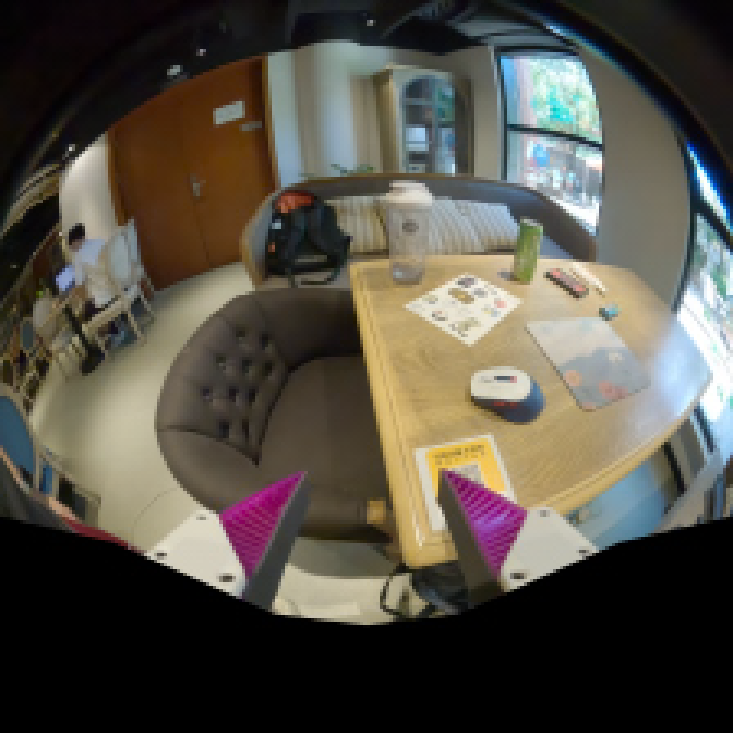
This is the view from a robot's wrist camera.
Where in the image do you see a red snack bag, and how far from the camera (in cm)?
The camera can't see the red snack bag from here.
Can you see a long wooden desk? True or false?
true
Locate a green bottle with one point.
<525, 250>
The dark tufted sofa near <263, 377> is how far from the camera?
Approximately 72.9 centimeters.
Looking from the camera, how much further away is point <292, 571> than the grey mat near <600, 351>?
About 40.9 centimeters.
